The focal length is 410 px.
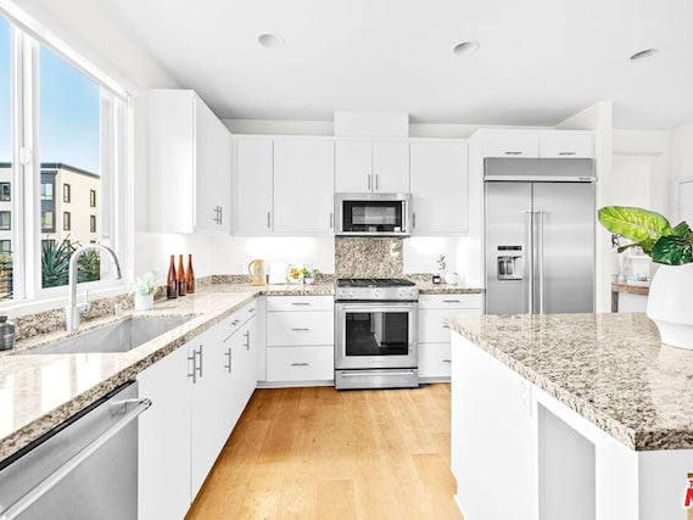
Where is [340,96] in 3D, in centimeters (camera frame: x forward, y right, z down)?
(345, -5, -138)

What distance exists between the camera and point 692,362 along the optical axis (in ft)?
3.50

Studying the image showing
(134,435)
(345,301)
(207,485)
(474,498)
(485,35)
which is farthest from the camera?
(345,301)

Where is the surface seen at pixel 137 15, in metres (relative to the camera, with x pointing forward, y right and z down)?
(2.29, -1.17, -1.37)

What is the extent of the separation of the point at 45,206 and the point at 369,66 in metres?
2.16

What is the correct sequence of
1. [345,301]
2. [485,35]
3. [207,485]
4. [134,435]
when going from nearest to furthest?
[134,435]
[207,485]
[485,35]
[345,301]

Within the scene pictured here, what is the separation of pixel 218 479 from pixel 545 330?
1769 millimetres

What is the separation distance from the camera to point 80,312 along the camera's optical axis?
79.5 inches

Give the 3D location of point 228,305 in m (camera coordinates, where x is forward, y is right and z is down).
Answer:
(2.54, -0.73, 0.28)

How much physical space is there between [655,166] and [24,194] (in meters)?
5.49

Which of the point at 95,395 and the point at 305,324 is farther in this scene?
the point at 305,324

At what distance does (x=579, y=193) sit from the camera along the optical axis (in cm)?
356

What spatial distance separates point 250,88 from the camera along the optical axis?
129 inches

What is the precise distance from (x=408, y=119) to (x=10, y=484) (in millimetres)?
3843

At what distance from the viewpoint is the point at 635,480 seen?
70 centimetres

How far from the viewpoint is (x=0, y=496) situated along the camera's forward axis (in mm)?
778

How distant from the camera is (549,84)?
3.18 meters

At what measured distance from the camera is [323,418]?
2883mm

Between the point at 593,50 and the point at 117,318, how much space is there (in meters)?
3.30

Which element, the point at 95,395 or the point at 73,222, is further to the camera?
the point at 73,222

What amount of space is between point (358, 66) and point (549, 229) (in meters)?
2.13

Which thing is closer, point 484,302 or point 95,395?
point 95,395

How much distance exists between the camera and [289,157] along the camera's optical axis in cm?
375
